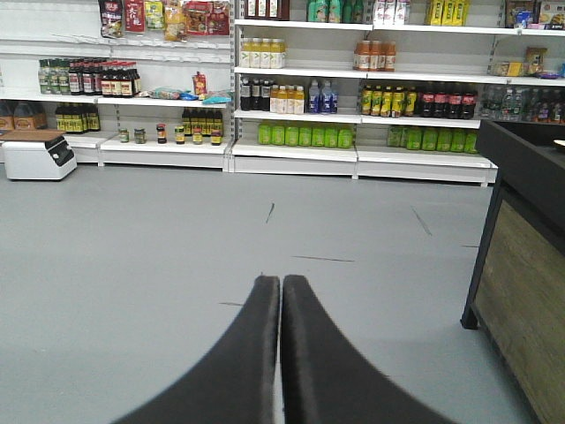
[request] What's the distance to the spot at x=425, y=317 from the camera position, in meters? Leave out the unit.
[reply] 1.64
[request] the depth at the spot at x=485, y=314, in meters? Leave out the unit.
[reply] 1.44
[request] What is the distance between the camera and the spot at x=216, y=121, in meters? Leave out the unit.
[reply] 3.24
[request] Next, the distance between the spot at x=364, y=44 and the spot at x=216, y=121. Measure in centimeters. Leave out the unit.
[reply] 117
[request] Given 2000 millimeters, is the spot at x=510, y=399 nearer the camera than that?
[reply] Yes
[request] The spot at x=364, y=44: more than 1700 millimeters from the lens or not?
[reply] Yes
